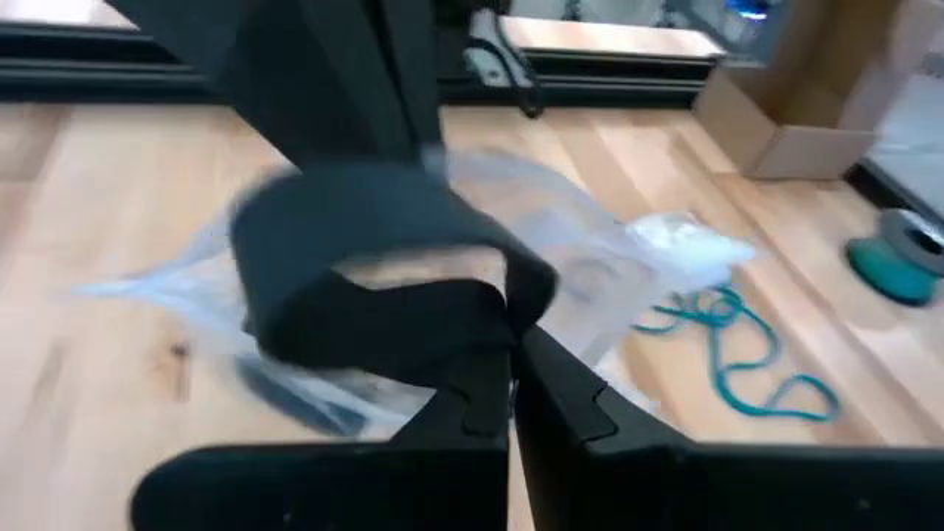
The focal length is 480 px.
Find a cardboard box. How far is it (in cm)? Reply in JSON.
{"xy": [791, 111], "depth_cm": 46.5}
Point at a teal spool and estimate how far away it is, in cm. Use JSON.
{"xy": [903, 280], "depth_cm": 33.6}
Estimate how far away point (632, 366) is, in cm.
26.5
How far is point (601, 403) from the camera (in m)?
0.068
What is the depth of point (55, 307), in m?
0.228
